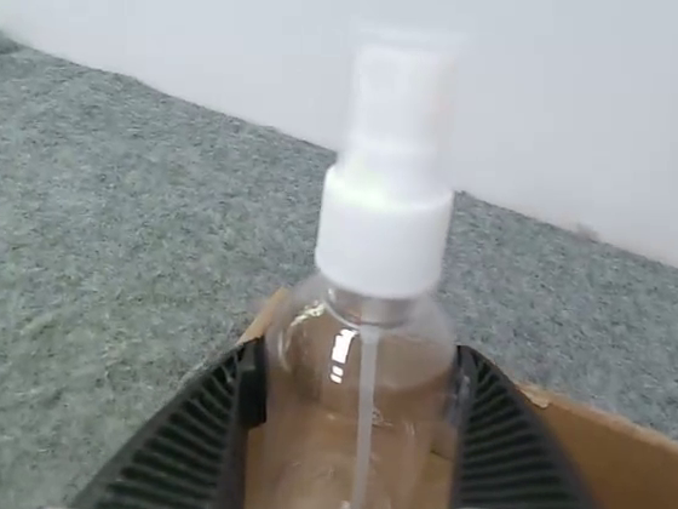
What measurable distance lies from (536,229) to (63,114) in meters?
0.313

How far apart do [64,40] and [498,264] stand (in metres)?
0.350

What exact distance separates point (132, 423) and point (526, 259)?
22.7 centimetres

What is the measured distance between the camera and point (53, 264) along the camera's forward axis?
26.2cm

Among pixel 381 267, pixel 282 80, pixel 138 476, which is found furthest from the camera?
pixel 282 80

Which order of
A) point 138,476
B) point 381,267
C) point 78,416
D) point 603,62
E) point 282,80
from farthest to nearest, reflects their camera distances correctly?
point 282,80, point 603,62, point 78,416, point 381,267, point 138,476

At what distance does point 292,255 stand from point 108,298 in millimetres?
92

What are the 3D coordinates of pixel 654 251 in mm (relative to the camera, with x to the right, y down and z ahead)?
(195, -2, 336)

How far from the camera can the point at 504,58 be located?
12.14 inches

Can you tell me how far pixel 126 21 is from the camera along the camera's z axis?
0.383 meters

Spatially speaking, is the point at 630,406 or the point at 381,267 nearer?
the point at 381,267

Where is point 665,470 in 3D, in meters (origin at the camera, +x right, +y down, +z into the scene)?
(0.103, 0.068, 0.171)

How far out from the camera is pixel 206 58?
0.377 meters

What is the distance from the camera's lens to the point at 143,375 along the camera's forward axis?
22.6 cm

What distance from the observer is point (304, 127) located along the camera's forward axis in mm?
380

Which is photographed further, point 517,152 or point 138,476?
point 517,152

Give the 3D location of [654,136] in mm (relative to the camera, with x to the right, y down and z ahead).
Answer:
(175, -66, 300)

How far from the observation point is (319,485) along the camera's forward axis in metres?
0.122

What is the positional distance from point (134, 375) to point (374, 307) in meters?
0.150

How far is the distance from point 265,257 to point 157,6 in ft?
0.668

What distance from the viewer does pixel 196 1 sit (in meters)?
0.358

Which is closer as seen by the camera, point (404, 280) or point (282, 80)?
point (404, 280)

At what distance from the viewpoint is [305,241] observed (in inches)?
11.97
